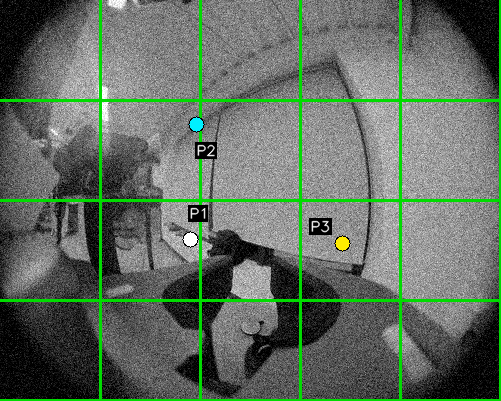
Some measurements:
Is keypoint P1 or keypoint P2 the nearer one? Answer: Should be keypoint P1.
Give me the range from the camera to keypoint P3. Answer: I'd estimate 28.4 inches.
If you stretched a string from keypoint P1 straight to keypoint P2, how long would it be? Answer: roughly 89.7 inches
